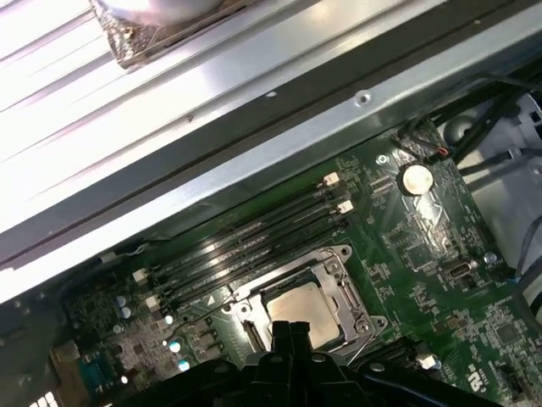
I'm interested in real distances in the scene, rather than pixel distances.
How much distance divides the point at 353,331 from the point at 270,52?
221 millimetres

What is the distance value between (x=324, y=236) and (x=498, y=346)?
141 millimetres

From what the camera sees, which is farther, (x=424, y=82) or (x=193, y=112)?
(x=193, y=112)

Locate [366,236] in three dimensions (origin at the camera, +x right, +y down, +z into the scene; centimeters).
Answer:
(6.9, 2.0, 23.7)

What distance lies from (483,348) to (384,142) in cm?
15.9

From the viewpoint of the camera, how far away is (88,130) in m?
0.279

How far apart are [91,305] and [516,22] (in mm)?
286

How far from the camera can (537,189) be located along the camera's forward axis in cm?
24.2

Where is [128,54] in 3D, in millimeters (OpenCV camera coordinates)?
(-113, -123, 268)

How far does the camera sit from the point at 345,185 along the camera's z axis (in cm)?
23.9

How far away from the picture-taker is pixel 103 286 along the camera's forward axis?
0.820 feet

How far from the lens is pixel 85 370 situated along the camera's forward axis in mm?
240

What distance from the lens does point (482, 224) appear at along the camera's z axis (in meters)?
0.232

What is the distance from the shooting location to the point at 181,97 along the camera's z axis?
0.902ft

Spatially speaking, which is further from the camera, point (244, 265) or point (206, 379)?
point (244, 265)

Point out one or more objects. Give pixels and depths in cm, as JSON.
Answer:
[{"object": "grey case wall", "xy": [255, 127], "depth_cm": 9.3}]

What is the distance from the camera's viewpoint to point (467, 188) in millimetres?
233

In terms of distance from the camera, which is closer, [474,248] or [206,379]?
[206,379]
